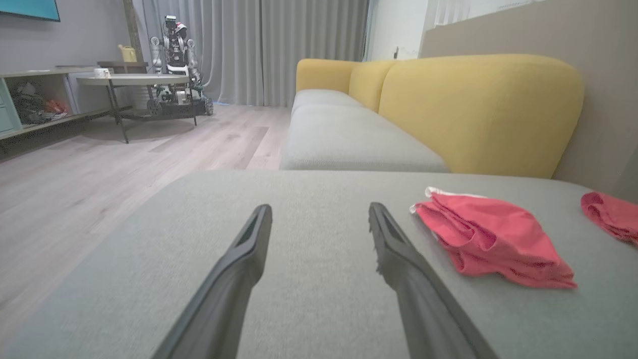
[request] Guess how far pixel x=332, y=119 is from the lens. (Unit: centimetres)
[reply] 120 centimetres
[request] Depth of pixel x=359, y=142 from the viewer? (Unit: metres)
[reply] 0.88 metres
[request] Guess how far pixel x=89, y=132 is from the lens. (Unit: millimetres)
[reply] 2107 millimetres
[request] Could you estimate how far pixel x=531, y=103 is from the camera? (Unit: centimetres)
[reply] 69 centimetres
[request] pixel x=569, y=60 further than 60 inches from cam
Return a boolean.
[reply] false
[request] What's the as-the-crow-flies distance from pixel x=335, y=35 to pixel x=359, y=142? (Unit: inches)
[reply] 135 inches
